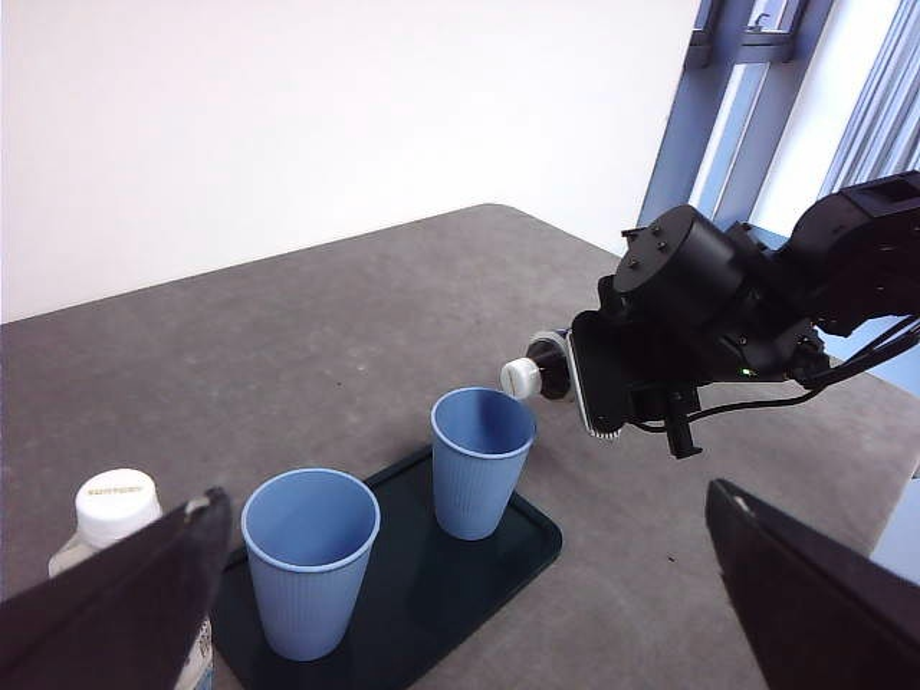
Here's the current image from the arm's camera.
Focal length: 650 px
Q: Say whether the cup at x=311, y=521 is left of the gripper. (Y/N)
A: Y
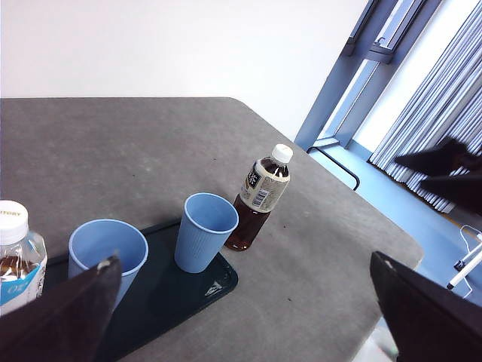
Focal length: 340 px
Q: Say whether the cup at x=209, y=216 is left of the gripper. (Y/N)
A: Y
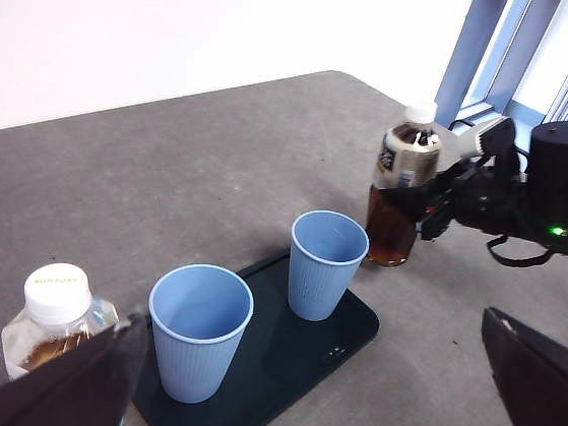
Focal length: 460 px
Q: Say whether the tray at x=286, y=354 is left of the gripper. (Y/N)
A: Y
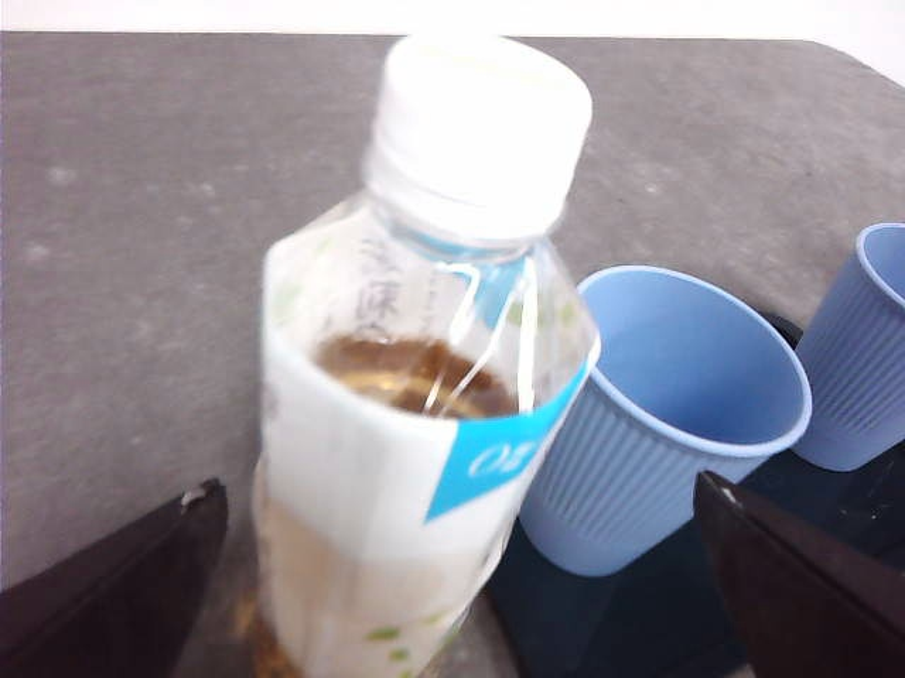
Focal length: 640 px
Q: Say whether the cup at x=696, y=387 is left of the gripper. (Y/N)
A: N
